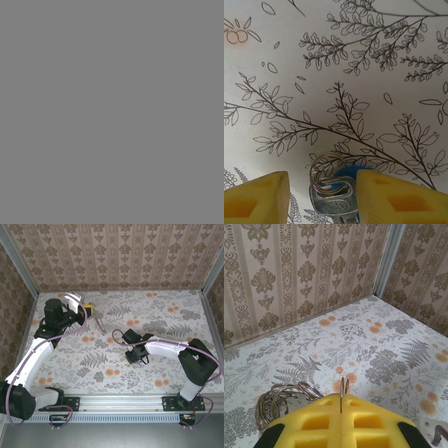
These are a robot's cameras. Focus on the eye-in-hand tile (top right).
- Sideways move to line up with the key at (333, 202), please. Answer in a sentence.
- In the left-right direction, the key at (333, 202) is displaced from the claw by 0.6 cm to the right.
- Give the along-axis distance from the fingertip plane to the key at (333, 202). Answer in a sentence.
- Along the gripper's pointing direction, the key at (333, 202) lies ahead of the fingertips by 0.8 cm.
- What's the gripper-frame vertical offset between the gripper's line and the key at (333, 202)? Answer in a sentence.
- The up/down offset of the key at (333, 202) from the tool axis, in the gripper's own frame, is 2.2 cm down.
